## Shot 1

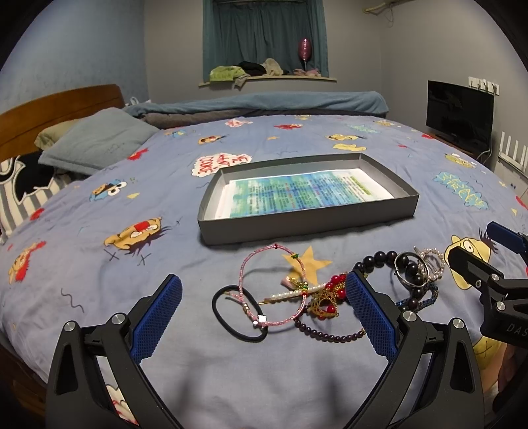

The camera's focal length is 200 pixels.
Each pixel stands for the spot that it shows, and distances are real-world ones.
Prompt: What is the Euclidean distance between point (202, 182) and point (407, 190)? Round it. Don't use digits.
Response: fifteen inches

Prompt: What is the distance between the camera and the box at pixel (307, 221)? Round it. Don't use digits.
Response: nine inches

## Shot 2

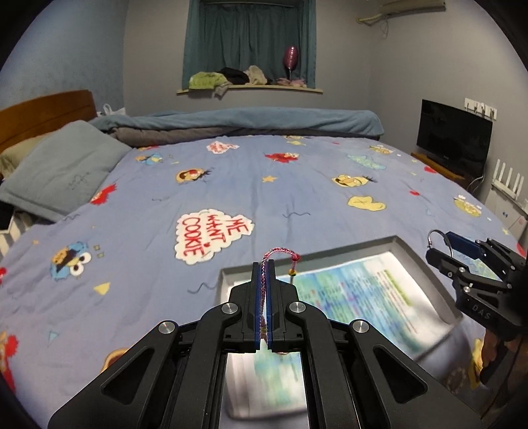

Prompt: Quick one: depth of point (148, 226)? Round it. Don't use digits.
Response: fifteen inches

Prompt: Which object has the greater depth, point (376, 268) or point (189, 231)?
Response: point (189, 231)

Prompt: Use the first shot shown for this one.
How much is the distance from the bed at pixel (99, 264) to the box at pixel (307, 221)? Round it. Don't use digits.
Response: eleven inches

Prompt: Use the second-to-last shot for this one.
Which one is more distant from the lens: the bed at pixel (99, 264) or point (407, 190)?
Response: point (407, 190)

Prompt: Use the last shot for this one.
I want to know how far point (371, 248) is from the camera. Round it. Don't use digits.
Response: twelve inches

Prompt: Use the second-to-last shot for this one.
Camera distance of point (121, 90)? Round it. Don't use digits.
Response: fifty-one inches

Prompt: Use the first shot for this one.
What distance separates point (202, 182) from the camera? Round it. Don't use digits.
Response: sixteen inches

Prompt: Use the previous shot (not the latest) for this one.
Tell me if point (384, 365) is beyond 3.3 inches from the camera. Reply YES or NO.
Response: YES

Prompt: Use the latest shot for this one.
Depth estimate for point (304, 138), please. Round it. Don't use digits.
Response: forty-one inches

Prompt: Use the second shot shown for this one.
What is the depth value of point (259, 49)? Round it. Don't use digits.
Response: eighty inches

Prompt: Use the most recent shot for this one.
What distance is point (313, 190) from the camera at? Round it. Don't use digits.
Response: twenty inches

